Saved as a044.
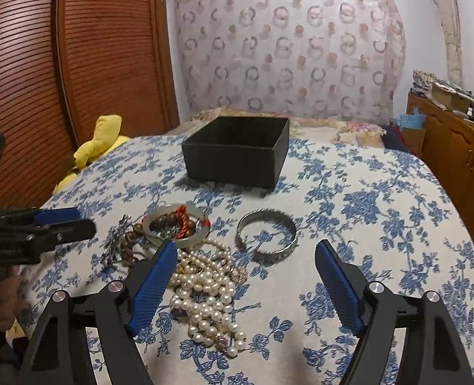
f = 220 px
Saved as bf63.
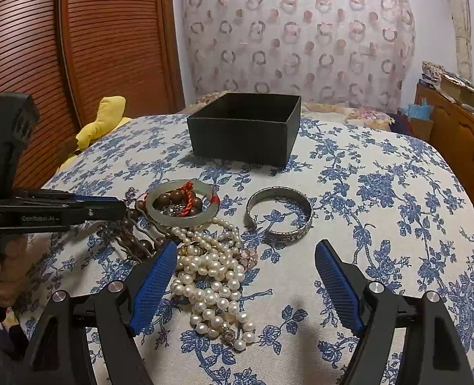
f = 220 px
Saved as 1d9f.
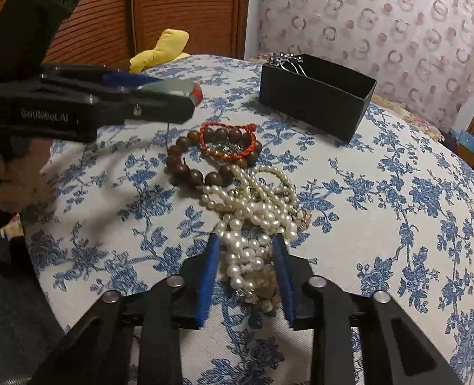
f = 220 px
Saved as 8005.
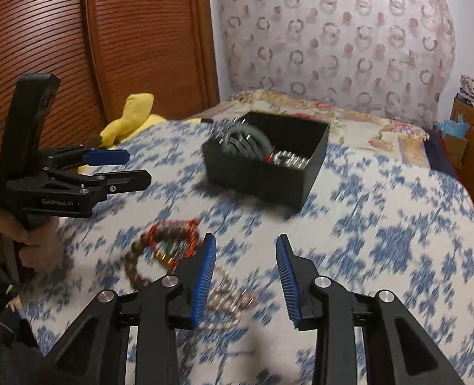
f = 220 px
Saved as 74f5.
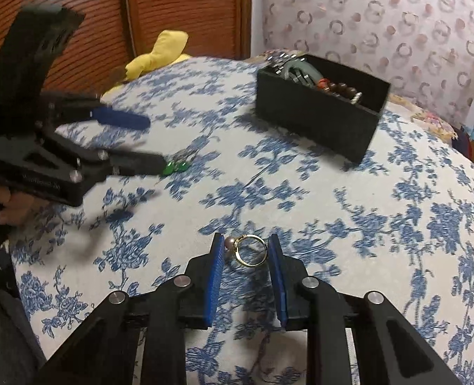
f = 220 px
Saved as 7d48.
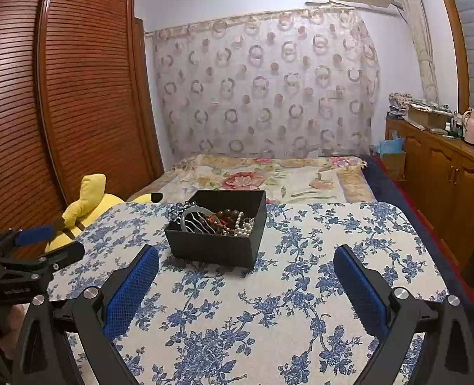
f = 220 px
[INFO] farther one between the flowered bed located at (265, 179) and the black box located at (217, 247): flowered bed
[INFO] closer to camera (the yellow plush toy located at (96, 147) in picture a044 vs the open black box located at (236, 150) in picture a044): open black box
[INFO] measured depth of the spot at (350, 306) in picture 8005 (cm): 6
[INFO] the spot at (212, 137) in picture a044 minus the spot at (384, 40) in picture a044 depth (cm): -90
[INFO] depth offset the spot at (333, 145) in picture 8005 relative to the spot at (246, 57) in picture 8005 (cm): -158
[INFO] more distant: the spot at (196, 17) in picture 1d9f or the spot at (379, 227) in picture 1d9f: spot at (196, 17) in picture 1d9f
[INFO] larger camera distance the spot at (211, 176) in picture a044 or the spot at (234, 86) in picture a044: spot at (234, 86) in picture a044
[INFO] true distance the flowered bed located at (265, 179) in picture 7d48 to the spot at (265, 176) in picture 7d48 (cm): 5
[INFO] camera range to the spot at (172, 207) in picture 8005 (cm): 26
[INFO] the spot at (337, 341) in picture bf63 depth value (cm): 10
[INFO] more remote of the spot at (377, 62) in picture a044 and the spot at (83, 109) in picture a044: spot at (377, 62) in picture a044
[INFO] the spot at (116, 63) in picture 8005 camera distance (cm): 72
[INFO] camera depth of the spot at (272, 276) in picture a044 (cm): 17
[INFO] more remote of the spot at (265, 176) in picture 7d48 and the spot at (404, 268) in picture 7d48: spot at (265, 176) in picture 7d48
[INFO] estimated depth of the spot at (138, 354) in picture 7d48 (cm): 17
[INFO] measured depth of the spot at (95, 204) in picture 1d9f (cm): 16
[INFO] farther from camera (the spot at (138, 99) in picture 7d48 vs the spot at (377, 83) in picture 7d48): spot at (377, 83) in picture 7d48
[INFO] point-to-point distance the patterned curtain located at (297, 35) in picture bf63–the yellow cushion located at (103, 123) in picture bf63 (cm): 183
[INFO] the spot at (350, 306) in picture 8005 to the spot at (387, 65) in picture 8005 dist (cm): 210
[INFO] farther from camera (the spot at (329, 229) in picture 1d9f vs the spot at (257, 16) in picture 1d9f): spot at (257, 16) in picture 1d9f
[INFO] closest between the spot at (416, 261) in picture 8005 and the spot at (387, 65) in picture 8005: spot at (416, 261) in picture 8005
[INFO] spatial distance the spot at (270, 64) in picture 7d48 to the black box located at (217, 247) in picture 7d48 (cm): 201
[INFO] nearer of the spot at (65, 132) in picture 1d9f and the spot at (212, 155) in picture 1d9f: spot at (65, 132) in picture 1d9f
